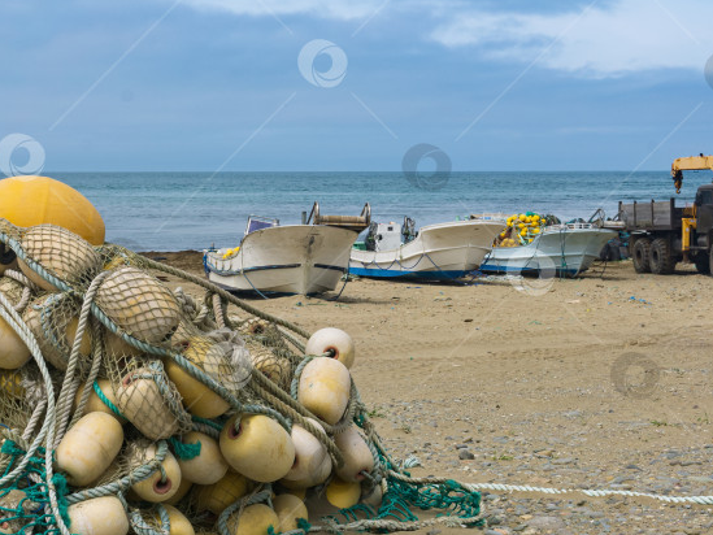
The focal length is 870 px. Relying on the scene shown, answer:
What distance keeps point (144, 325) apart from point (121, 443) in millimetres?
516

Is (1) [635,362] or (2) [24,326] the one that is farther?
(1) [635,362]

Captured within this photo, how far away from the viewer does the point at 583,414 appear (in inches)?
310

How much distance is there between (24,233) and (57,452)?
1206 millimetres

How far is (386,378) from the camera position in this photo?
9.74 m

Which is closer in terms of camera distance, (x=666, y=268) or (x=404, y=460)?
(x=404, y=460)

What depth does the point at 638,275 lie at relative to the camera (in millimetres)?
22470

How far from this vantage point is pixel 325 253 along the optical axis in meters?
18.6

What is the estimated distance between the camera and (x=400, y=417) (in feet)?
25.6

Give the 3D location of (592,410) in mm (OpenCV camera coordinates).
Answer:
(2141, 1306, 8025)

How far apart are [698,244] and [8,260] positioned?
19.9 meters

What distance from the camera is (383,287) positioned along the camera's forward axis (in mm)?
21138

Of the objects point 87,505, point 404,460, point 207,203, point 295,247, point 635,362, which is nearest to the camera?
point 87,505

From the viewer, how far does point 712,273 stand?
20.7 metres

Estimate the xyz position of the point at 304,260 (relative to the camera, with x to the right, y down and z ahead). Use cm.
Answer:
(-111, -15, 1851)

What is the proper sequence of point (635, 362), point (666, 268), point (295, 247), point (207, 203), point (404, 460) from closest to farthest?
point (404, 460)
point (635, 362)
point (295, 247)
point (666, 268)
point (207, 203)

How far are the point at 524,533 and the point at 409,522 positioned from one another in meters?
0.59

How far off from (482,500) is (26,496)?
2.69 metres

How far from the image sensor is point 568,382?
9.44 m

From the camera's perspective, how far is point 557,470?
5.98m

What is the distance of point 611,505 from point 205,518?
2.42 metres

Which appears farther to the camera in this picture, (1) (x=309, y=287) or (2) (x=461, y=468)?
(1) (x=309, y=287)

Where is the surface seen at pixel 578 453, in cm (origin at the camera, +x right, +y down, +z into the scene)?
(163, 137, 648)
